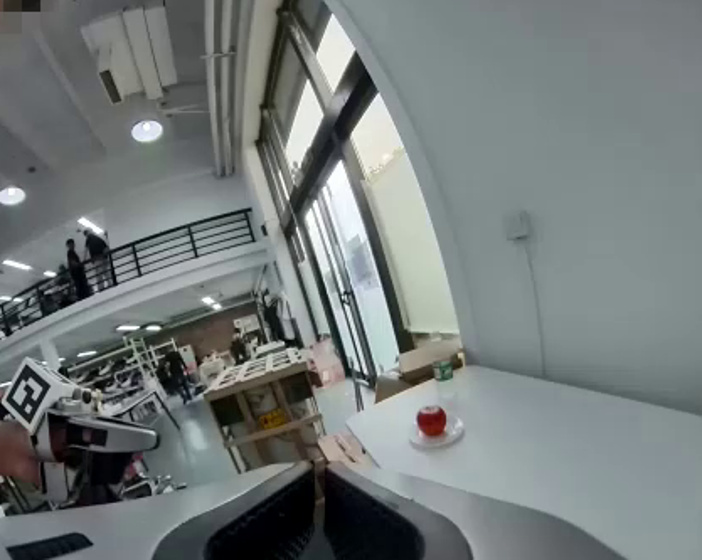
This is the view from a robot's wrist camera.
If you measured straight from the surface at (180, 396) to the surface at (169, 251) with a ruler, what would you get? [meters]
2.89 meters.
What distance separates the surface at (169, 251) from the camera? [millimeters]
4421 millimeters.
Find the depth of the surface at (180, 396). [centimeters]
383 centimeters.
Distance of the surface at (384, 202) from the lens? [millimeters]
1960 millimeters.
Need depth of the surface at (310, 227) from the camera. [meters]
3.43 meters.
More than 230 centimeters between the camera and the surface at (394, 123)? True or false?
False.
